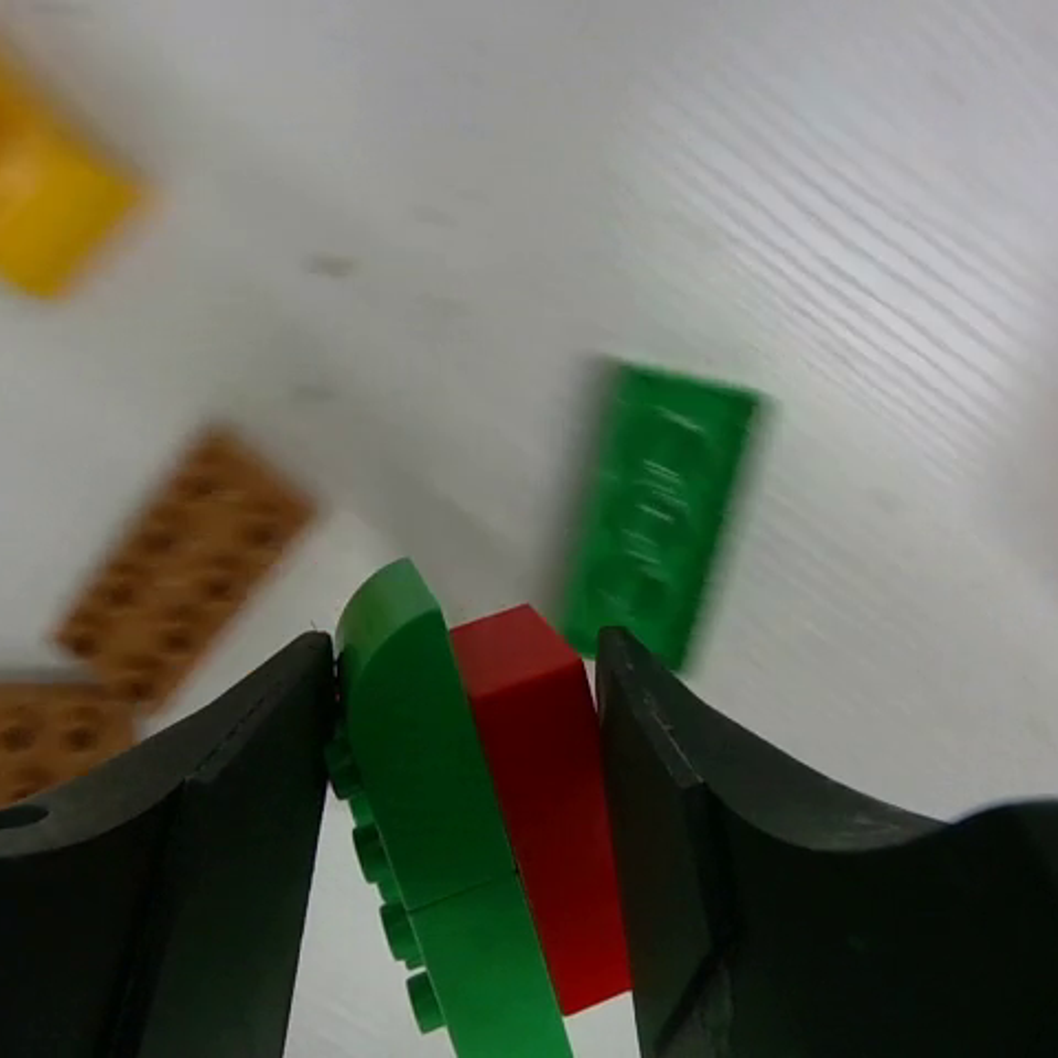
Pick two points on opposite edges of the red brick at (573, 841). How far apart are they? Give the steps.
Real size ≈ 6.4 cm
Edge pixels: (506, 612), (618, 995)
Size in pixels = sqrt((618 - 506)^2 + (995 - 612)^2) = 399 px
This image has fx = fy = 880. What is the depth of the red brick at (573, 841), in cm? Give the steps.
Distance from the camera = focal length * real size / size in pixels = 880 * 6.4 / 399 = 14.1 cm
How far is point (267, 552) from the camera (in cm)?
19.3
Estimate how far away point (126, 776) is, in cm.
8.6
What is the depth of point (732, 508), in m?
0.19
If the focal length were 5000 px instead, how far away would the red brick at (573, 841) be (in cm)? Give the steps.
Distance from the camera = focal length * real size / size in pixels = 5000 * 6.4 / 399 = 80.2 cm
